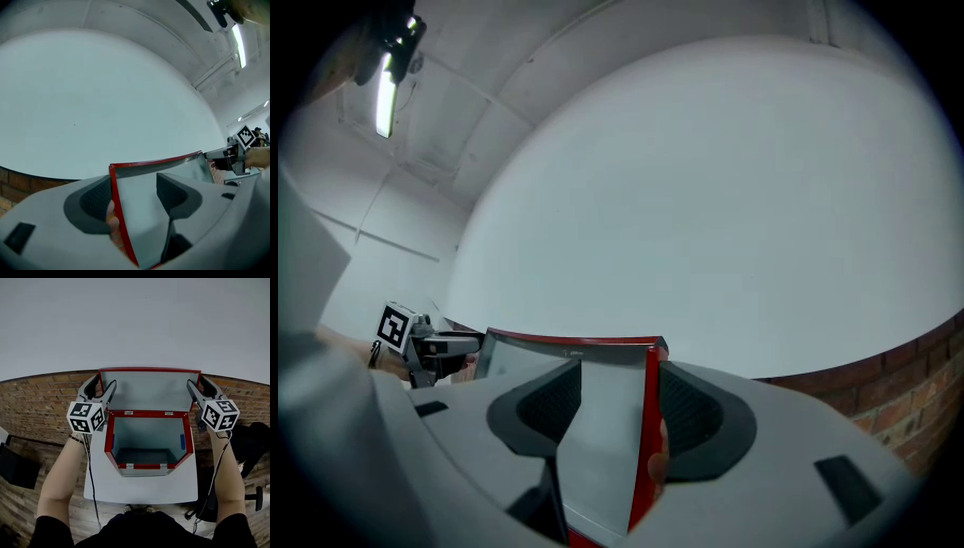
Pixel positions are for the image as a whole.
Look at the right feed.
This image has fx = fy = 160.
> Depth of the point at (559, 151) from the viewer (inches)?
18.9 inches
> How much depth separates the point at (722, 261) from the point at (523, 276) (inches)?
7.0 inches
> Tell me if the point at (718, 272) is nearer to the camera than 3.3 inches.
no
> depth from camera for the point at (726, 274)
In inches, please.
5.5 inches
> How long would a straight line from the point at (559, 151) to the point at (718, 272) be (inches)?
25.2 inches
